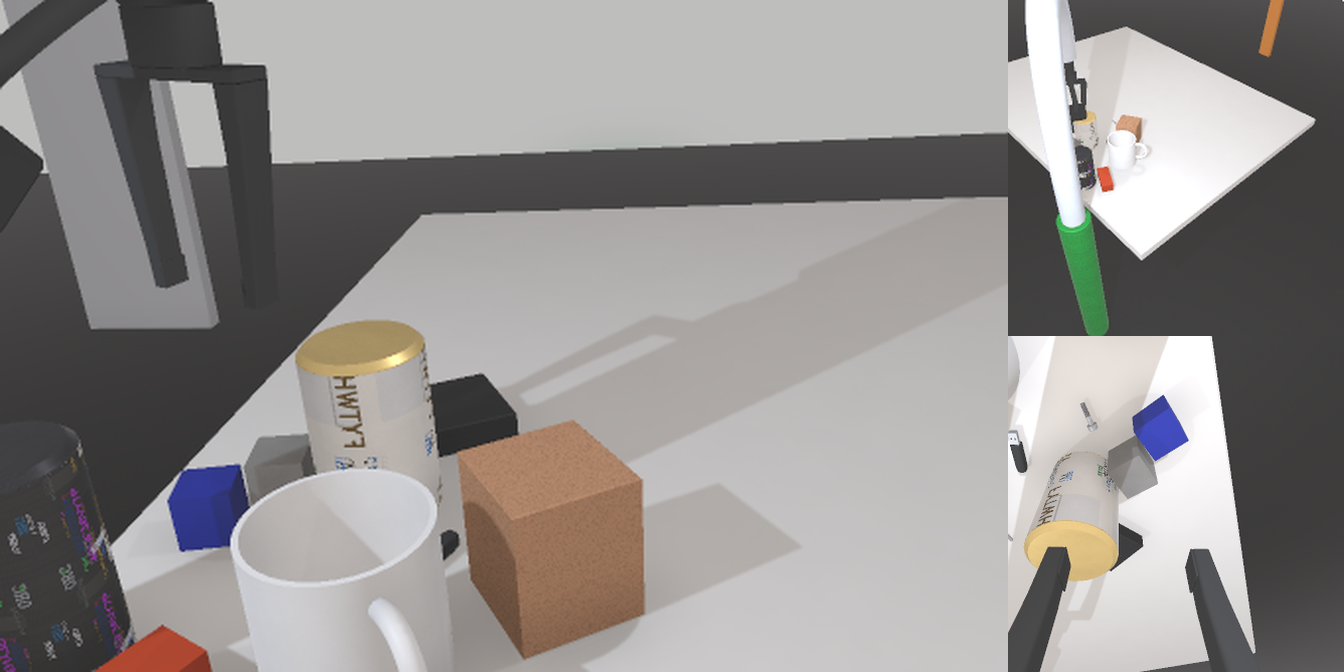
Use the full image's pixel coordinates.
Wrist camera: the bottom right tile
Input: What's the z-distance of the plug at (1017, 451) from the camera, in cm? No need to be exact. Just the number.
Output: 21
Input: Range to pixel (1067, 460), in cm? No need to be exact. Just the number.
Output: 22
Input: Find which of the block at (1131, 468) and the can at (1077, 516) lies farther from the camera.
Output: block
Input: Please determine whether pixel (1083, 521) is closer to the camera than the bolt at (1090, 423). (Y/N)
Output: Y.
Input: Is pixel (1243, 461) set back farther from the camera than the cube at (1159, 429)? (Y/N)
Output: Y.
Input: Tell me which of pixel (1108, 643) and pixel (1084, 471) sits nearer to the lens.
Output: pixel (1084, 471)
